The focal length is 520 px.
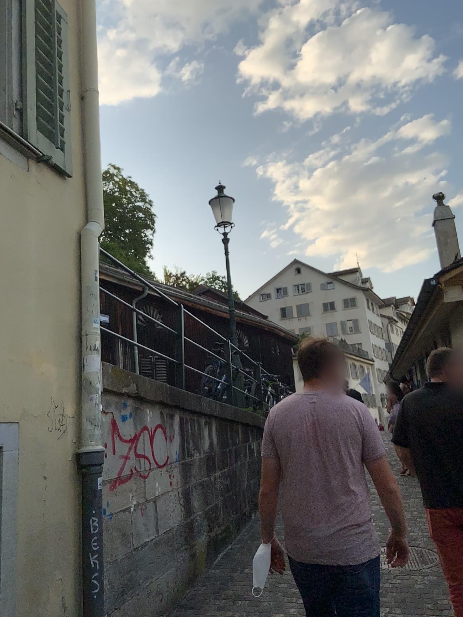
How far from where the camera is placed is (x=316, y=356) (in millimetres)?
2418

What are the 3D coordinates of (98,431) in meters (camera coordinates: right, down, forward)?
(-0.79, 0.73, 3.10)

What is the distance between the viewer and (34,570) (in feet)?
8.22

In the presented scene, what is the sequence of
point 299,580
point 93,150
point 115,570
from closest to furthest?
point 299,580, point 115,570, point 93,150

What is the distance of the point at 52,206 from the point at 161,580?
9.33ft

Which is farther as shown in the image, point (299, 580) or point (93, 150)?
point (93, 150)

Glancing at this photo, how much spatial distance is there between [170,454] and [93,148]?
2.56 metres

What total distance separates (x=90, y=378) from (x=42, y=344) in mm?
429

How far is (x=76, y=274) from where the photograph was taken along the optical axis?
3155 millimetres

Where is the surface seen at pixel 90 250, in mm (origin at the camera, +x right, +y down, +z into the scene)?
(-874, -364, 3247)

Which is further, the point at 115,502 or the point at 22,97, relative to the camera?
the point at 115,502

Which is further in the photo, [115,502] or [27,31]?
[115,502]

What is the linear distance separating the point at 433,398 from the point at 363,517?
108 cm

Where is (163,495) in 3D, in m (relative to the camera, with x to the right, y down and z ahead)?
(-0.55, 1.51, 4.22)

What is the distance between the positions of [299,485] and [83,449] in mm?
1403

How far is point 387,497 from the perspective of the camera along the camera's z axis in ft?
6.97

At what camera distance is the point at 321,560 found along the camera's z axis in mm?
2101

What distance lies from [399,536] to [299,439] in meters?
0.59

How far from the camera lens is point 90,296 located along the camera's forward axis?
3.18m

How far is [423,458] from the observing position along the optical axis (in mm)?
2960

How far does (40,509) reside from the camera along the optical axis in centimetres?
259

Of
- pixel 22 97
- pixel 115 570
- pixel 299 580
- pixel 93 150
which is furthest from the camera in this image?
pixel 93 150

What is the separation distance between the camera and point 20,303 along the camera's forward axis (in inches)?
104
